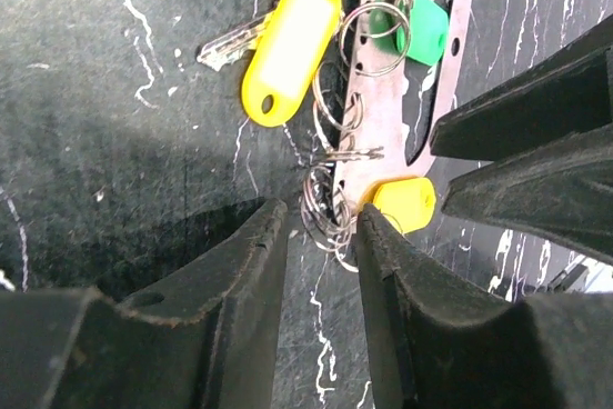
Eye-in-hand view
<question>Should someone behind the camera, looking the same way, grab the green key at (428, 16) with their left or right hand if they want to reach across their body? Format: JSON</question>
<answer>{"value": "left"}</answer>
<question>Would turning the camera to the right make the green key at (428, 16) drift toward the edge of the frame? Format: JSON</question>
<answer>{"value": "no"}</answer>
